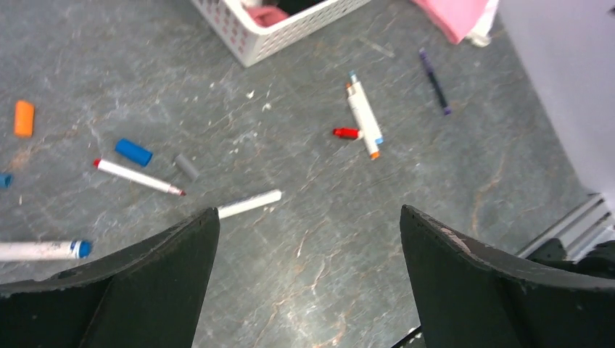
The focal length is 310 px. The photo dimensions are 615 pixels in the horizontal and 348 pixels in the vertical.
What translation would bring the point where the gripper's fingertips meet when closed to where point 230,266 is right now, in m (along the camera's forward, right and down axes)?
(0.178, -0.083, 0.077)

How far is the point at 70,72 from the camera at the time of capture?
31.2 cm

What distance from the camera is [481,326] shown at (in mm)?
78

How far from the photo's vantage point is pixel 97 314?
2.54 inches

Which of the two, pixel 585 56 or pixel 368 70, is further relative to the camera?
pixel 585 56

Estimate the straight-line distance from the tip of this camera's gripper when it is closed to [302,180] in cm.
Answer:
23.5

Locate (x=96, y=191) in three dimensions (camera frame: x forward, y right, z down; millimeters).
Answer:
(296, -206, 15)

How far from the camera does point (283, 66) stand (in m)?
0.413

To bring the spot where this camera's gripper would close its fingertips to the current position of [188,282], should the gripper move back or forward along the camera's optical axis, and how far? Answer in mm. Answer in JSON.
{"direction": "back", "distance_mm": 38}

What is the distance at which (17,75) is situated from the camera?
0.293 metres

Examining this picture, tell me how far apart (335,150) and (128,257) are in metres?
0.340

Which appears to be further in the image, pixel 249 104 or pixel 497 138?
pixel 497 138

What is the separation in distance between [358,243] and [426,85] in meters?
0.296

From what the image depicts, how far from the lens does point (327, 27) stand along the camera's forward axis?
1.509ft

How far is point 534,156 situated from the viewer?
0.588 m

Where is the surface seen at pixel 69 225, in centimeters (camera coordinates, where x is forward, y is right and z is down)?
(28.1, -22.1, 4.6)

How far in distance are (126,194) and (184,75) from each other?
0.483ft

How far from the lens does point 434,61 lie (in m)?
0.539

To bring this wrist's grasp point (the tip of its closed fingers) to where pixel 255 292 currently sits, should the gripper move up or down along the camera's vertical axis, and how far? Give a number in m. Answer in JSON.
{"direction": "down", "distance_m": 0.106}

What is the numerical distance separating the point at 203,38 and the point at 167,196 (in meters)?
0.198

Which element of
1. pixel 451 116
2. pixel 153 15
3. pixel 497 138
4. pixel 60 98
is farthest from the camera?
pixel 497 138

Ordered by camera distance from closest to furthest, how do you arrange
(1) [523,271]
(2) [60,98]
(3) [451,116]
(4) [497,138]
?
(1) [523,271]
(2) [60,98]
(3) [451,116]
(4) [497,138]

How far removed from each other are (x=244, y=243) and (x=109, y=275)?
272 millimetres

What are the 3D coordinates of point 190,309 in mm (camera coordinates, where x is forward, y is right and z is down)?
(113, -44, 49)

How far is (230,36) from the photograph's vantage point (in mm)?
362

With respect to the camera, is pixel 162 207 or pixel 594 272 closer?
pixel 162 207
